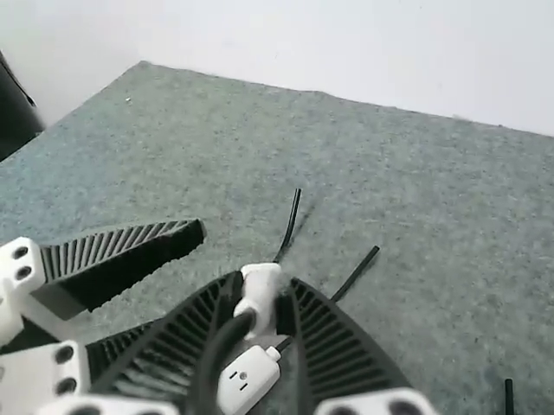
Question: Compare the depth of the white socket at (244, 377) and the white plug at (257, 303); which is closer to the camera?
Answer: white plug

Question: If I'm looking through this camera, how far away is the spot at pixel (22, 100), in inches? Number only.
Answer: 42.4

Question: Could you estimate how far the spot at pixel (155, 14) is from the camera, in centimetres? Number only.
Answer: 61.3

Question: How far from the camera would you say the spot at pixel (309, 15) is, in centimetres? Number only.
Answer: 48.1

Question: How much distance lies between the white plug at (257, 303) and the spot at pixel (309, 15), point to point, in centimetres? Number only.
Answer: 45.6

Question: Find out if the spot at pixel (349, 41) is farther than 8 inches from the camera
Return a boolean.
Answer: True

